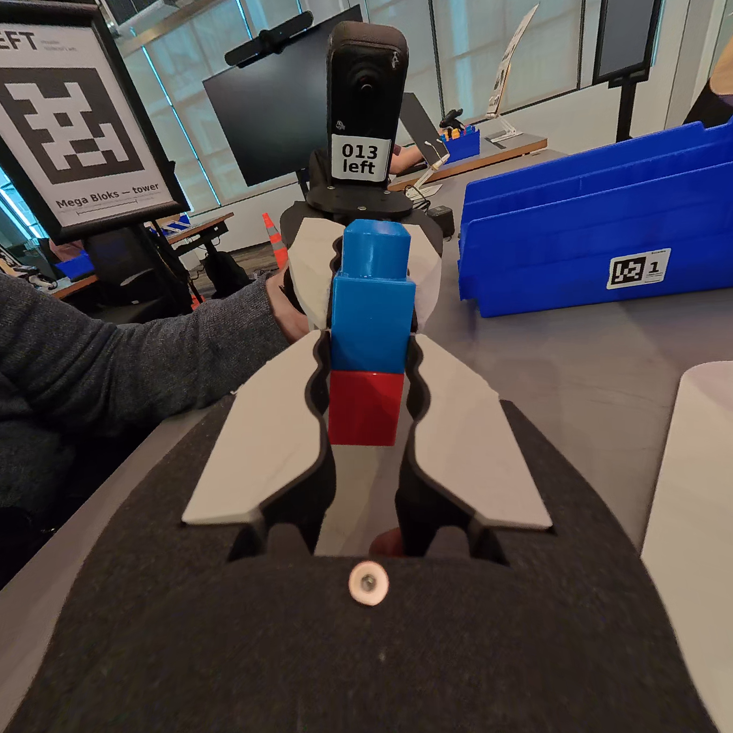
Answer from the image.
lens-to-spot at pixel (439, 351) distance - 4.5 inches
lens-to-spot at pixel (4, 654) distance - 7.3 inches
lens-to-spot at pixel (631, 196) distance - 9.3 inches
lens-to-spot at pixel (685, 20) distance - 125.3 inches
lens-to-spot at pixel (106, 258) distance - 69.0 inches
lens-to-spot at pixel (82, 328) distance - 13.4 inches
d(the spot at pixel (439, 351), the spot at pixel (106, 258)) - 89.4 inches
